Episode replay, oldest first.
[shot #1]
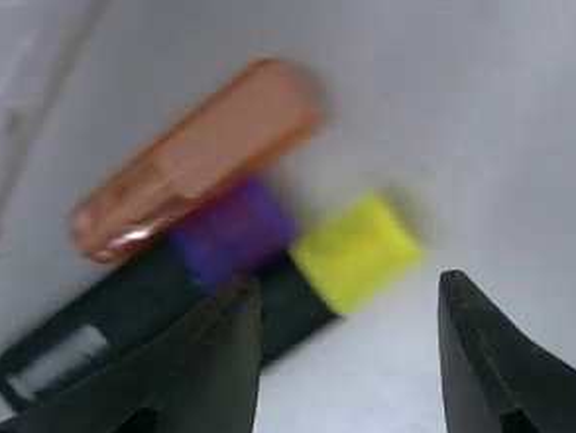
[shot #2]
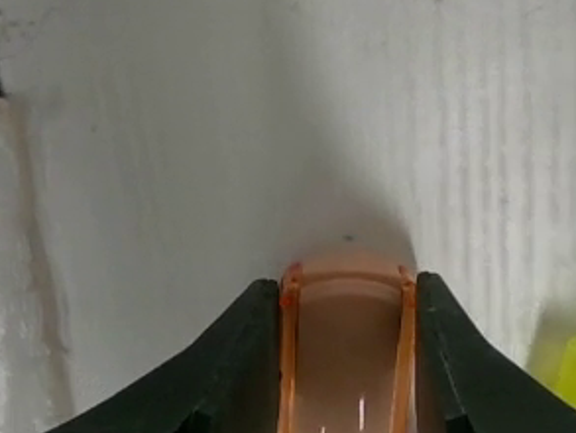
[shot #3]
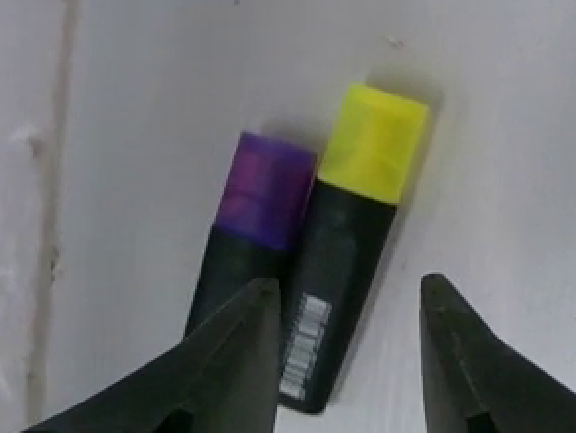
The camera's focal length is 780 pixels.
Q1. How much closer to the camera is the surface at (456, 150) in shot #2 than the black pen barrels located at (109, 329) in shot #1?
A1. 3.8 inches

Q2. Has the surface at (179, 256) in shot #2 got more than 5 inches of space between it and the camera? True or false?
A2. true

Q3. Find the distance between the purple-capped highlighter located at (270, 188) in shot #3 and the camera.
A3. 9.6 inches

